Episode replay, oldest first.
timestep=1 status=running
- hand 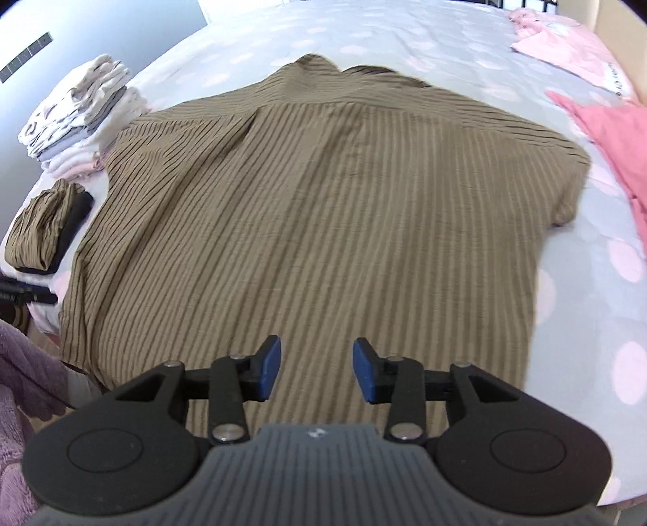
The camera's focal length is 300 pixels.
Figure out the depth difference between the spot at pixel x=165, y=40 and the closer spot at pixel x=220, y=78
about 101.2 centimeters

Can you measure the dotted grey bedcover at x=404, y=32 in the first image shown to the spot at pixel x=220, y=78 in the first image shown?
about 52.8 centimeters

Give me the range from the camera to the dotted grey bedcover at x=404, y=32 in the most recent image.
about 63.4 centimeters

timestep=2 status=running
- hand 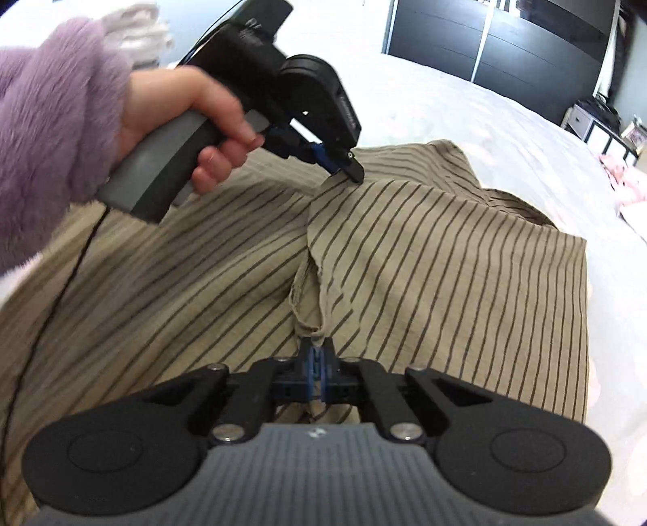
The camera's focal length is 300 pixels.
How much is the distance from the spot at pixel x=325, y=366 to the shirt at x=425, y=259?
about 15.6 centimeters

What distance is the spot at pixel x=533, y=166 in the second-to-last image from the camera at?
about 30.4 centimeters

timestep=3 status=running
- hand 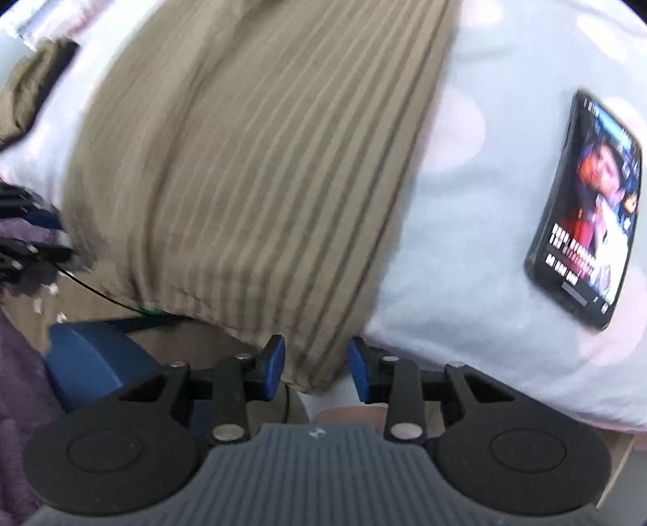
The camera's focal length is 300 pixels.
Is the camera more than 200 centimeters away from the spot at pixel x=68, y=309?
nope

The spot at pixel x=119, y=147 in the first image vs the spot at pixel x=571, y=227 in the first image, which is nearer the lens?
the spot at pixel x=571, y=227 in the first image

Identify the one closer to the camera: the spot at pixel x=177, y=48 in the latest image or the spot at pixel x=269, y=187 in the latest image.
the spot at pixel x=269, y=187 in the latest image

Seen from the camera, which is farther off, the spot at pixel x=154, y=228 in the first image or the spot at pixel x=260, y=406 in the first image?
the spot at pixel x=154, y=228 in the first image

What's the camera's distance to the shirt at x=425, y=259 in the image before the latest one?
about 22.7 centimeters

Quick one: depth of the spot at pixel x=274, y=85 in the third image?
about 16.4 centimeters

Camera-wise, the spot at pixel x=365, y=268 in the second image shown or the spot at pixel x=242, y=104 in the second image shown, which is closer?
the spot at pixel x=242, y=104 in the second image shown

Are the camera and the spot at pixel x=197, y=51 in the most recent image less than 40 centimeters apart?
yep

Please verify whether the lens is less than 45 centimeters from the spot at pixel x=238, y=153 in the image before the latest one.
yep

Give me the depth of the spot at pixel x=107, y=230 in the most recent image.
about 19.1 centimeters

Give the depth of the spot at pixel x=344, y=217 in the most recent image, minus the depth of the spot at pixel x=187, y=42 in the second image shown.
-122.9 centimeters

